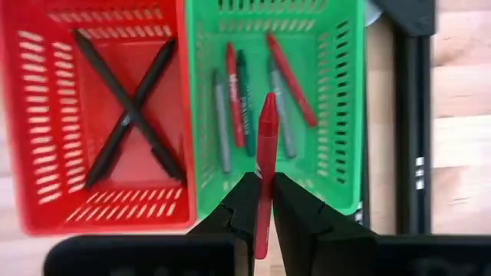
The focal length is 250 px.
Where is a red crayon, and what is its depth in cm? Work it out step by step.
Position in the image: (277, 53)
Edges: (267, 33), (314, 125)
Span in the image = √((314 − 267)² + (125 − 33)²) = 103 px
Actual span ≈ 8.6 cm
Distance = focal length × actual span / span in the image = 250 × 8.6 / 103 = 20.9 cm
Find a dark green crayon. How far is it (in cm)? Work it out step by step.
Position in the image: (244, 87)
Edges: (240, 50), (251, 156)
Span in the image = √((251 − 240)² + (156 − 50)²) = 107 px
Actual span ≈ 9.0 cm
Distance = focal length × actual span / span in the image = 250 × 9.0 / 107 = 21.0 cm
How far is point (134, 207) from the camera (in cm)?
18.5
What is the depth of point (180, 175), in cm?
20.7
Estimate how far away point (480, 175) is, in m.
0.23
